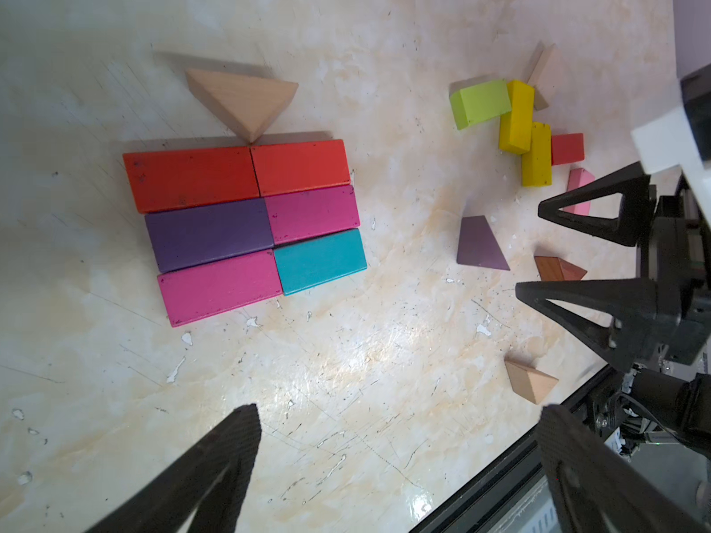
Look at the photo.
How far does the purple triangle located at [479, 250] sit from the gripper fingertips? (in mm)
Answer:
about 187 millimetres
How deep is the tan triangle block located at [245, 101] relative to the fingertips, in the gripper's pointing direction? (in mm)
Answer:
about 121 millimetres
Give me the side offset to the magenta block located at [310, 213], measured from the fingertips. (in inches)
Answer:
left: 2.2 inches
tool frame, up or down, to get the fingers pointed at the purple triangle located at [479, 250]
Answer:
down
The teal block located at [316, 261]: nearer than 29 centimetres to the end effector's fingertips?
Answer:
yes
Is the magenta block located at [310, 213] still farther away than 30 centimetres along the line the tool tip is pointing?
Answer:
no
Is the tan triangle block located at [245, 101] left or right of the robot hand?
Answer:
left
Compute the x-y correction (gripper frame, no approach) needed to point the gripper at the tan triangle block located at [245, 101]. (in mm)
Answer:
left: 83 millimetres / up: 85 millimetres
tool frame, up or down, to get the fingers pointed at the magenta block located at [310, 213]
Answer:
up
